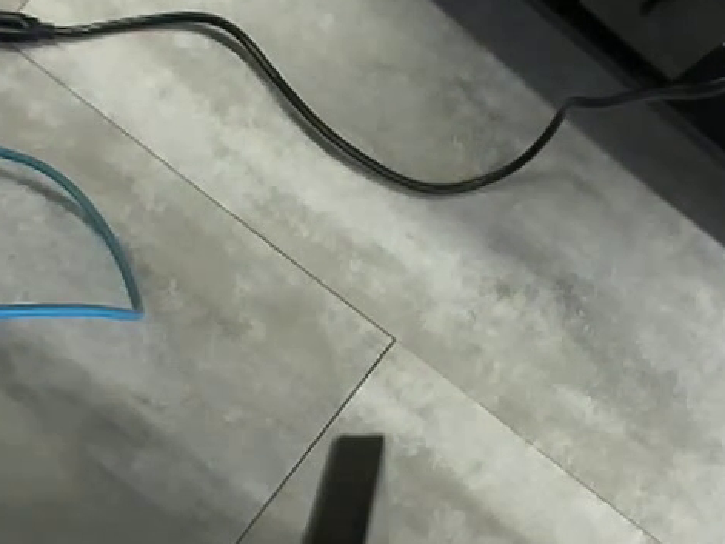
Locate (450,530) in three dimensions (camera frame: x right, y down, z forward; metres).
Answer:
(0.087, 0.256, 1.101)

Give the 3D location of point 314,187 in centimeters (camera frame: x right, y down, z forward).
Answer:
(-4.4, -8.1, 110.3)

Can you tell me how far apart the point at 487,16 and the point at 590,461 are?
1.467 feet

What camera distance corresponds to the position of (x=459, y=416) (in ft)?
3.613

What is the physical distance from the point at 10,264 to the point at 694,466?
0.691 meters

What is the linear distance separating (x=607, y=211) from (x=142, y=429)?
49.7 centimetres

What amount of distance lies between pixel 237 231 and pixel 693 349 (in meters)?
0.461

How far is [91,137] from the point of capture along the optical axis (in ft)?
3.630

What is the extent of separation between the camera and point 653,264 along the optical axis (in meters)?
1.095

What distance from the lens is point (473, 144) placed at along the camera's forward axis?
109.9 cm

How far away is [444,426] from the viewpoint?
43.36 inches

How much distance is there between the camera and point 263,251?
1.105 m

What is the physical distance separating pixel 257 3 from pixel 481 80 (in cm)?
22.3

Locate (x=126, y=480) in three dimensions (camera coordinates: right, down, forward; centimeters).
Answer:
(-22.4, 20.1, 110.7)

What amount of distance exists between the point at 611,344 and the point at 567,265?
9.0 cm

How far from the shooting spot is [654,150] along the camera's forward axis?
109.4 cm

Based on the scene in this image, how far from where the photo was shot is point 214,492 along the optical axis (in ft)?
3.625

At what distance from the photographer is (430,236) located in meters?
1.101
